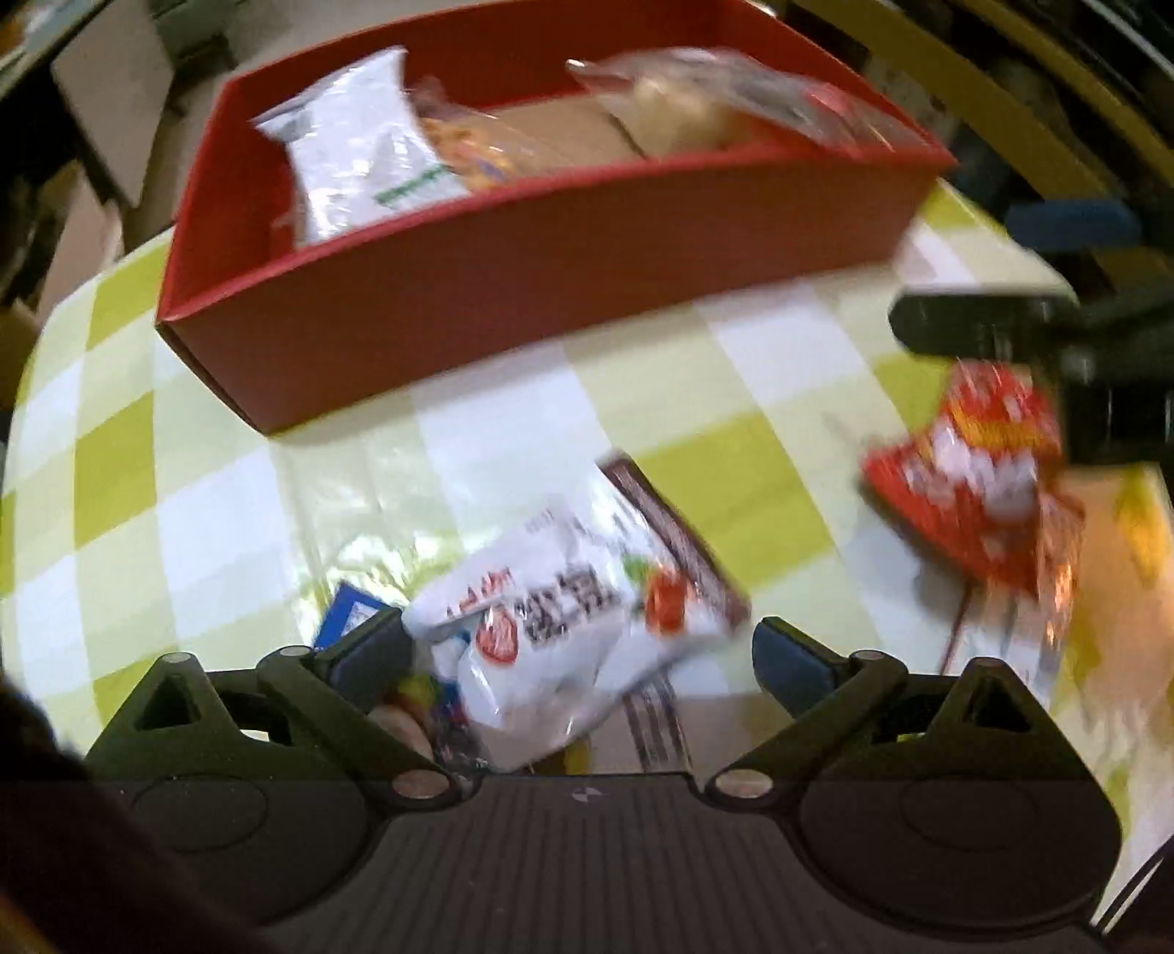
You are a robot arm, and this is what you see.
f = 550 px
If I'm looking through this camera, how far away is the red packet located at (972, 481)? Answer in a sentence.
Its depth is about 15.2 cm.

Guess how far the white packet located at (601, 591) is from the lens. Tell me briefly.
Estimated at 15.2 cm.

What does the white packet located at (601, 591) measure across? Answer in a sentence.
I'd put it at 5.6 cm.

